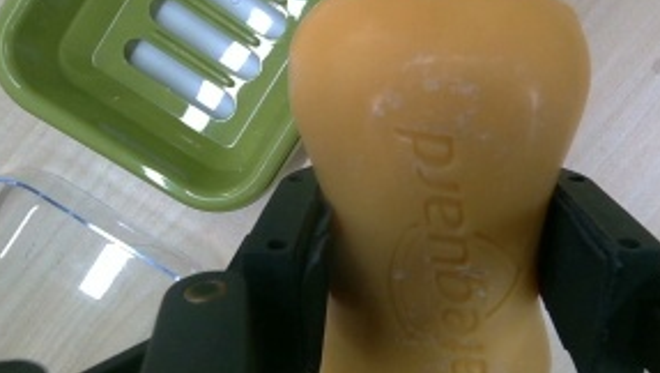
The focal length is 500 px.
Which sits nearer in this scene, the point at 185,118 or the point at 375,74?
the point at 375,74

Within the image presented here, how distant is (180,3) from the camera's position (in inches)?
7.02

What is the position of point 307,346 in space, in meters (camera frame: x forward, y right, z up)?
(0.076, -0.003, -0.024)

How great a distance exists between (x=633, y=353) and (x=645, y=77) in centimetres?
16.4

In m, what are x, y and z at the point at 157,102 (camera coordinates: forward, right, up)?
(0.184, -0.061, 0.030)

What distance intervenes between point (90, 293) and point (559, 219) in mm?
184

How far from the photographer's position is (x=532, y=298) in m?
0.086

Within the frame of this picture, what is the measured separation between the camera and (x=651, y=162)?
19.9 centimetres

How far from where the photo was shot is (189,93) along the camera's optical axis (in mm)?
184

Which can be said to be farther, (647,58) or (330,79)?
(647,58)

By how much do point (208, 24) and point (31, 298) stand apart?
12.6cm

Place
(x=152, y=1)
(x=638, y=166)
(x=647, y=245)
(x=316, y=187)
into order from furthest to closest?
(x=638, y=166) → (x=152, y=1) → (x=316, y=187) → (x=647, y=245)

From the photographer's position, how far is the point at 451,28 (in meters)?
0.071

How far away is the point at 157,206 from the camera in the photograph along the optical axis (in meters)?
0.200

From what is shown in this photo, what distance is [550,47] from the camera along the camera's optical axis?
70 mm

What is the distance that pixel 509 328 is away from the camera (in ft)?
0.273

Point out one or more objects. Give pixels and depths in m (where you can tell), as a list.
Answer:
- orange soap bar [438,199]: 0.075 m
- green soap dish [113,134]: 0.166 m
- clear plastic lid [21,252]
